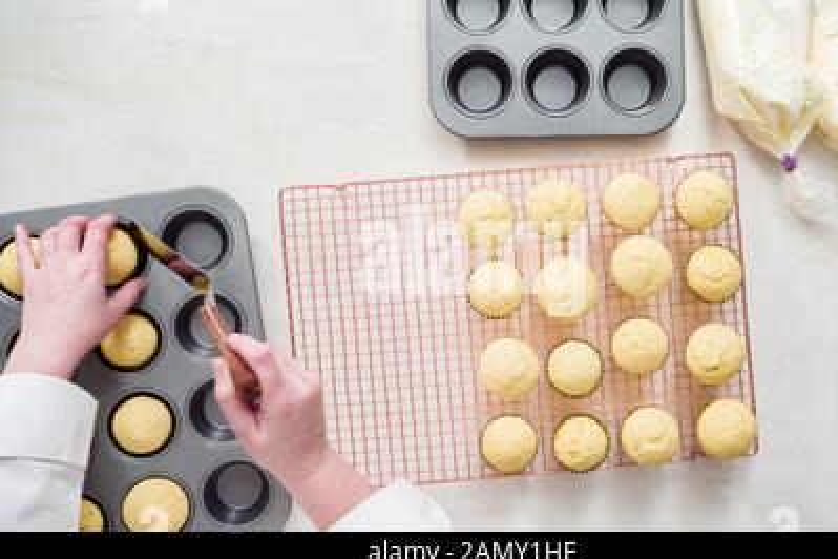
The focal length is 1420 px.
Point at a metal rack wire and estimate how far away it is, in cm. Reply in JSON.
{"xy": [437, 339], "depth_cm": 135.1}
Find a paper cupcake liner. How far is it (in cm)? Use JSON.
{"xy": [148, 360], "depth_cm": 130.0}
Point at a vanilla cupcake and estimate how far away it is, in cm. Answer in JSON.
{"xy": [641, 267], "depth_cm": 130.0}
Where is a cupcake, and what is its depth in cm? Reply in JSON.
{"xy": [156, 507], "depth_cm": 128.9}
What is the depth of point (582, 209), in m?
1.315
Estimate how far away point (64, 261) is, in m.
1.253
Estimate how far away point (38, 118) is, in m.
1.363
